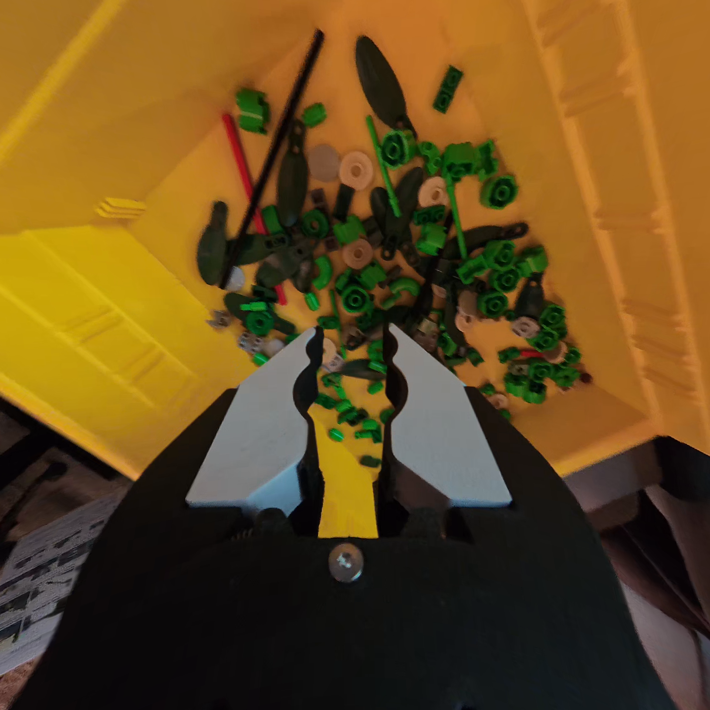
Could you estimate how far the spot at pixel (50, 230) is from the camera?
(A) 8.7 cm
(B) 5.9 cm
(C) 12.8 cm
C
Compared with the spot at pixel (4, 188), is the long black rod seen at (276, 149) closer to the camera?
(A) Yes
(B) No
B
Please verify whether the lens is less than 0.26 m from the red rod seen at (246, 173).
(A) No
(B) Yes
B
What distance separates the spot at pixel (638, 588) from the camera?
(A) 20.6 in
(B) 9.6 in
A
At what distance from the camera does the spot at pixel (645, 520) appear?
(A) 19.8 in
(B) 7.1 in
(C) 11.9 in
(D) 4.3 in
A
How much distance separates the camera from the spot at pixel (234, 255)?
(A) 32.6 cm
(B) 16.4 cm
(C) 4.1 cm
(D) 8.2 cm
B
